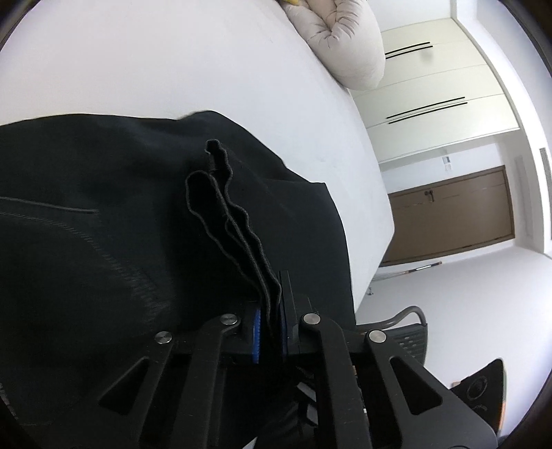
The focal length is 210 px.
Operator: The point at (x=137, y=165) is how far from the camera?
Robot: around 10.0 centimetres
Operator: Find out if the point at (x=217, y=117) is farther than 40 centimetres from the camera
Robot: no
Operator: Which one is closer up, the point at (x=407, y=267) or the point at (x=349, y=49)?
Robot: the point at (x=349, y=49)
